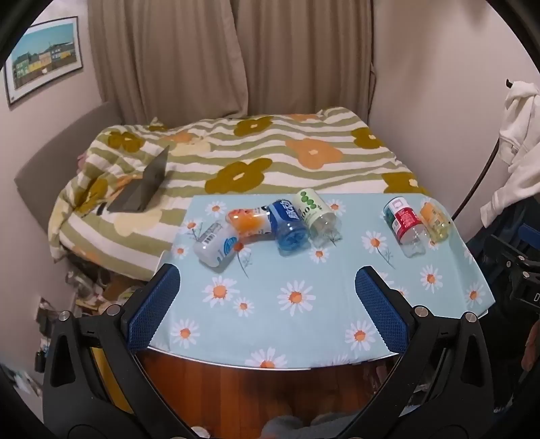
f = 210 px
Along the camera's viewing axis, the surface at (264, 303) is 13 inches out.
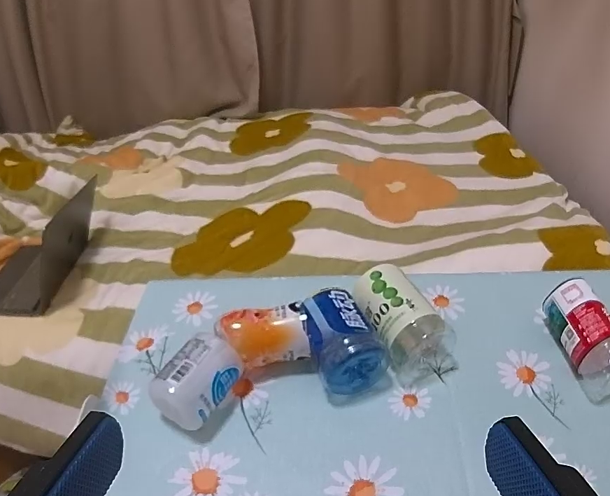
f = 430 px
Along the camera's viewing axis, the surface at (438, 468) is 12 inches out.
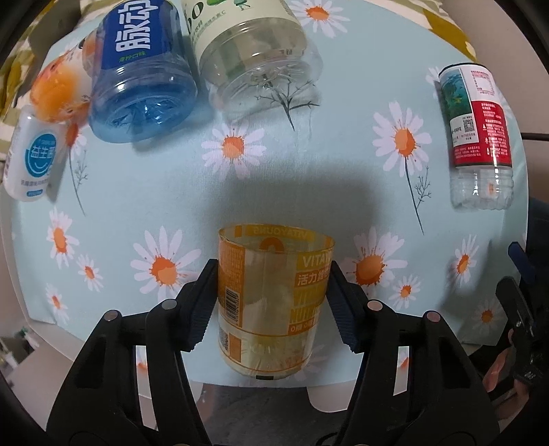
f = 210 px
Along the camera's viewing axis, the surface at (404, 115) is 5 inches out.
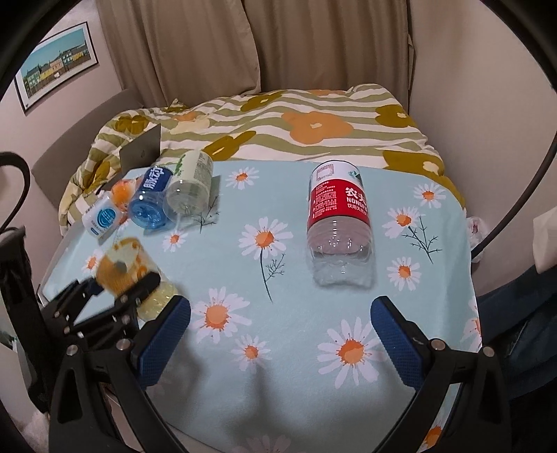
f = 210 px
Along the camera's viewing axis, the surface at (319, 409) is 5 inches out.
